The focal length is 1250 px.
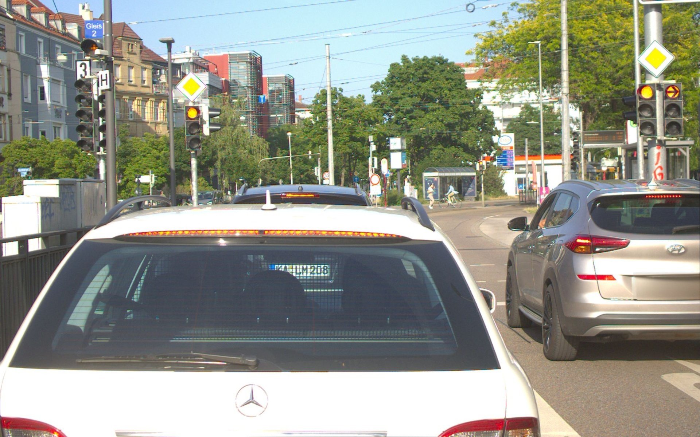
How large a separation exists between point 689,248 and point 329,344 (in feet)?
24.8

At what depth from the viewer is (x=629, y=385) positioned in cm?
1011

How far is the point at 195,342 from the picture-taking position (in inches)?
147

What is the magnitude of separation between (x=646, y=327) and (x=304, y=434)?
24.7 feet

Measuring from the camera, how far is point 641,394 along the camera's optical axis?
9.63 metres

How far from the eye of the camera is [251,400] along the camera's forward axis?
10.9ft

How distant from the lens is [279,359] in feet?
11.5

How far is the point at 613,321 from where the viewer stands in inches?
413

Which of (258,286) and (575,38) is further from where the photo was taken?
(575,38)

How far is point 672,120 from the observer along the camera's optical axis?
73.9m

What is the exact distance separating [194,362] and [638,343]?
7.78 meters

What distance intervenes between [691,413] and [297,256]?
231 inches

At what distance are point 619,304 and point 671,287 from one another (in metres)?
0.48

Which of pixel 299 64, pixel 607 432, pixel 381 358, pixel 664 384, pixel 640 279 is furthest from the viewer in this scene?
pixel 299 64

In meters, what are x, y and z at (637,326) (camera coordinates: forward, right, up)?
(10.40, 2.41, -0.93)

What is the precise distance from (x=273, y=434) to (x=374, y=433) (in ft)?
0.88

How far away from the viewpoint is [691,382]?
10.1 meters

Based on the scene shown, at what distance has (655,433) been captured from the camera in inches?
316

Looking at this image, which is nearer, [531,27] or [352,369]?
[352,369]

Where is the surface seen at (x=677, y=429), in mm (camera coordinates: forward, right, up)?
(8226, 2170, -1413)

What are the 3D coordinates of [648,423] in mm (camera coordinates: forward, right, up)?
(8357, 2014, -1395)

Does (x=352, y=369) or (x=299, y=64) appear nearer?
(x=352, y=369)

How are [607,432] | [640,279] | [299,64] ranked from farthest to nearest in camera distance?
[299,64]
[640,279]
[607,432]
